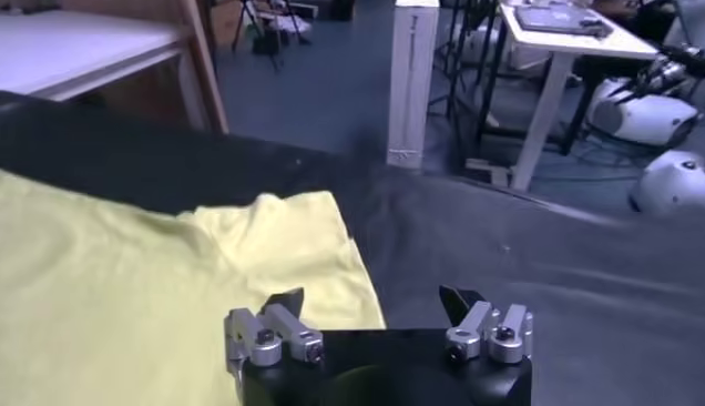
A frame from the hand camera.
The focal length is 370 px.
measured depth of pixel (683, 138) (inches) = 86.8
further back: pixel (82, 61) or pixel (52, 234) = pixel (82, 61)
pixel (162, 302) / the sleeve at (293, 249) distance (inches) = 5.0
